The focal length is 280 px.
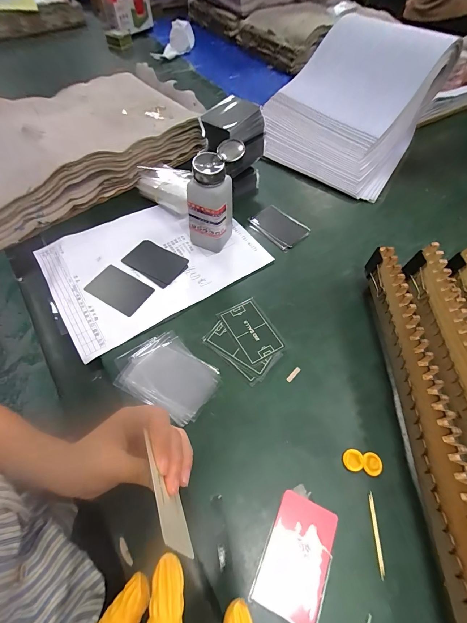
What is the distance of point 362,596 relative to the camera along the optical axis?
239mm

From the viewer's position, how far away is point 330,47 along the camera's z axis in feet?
1.949

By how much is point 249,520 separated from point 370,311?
297mm

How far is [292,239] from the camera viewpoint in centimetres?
45.6

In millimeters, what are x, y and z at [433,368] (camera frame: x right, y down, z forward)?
(190, 54, 263)

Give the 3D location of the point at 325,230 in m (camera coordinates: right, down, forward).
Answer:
(0.156, -0.137, 0.472)

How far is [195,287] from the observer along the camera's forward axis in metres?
0.404

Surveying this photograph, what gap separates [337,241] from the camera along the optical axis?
0.457 m

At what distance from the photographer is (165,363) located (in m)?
0.335

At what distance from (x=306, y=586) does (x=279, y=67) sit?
1.106m

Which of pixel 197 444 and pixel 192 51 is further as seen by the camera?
pixel 192 51

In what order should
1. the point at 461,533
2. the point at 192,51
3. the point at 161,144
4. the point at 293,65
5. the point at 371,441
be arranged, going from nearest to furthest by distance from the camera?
the point at 461,533 < the point at 371,441 < the point at 161,144 < the point at 293,65 < the point at 192,51

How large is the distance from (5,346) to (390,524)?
1476 millimetres

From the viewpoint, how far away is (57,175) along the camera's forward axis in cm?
41.1

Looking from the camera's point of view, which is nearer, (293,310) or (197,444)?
(197,444)

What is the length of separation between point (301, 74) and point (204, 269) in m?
0.553

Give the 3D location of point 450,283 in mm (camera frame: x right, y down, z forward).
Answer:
(253, -33, 324)

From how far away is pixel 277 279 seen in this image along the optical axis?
40.8 centimetres

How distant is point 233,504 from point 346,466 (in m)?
0.121

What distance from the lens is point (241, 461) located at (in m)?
0.290

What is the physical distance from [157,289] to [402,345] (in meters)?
0.316

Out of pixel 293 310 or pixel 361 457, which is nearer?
pixel 361 457

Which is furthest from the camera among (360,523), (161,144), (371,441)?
(161,144)
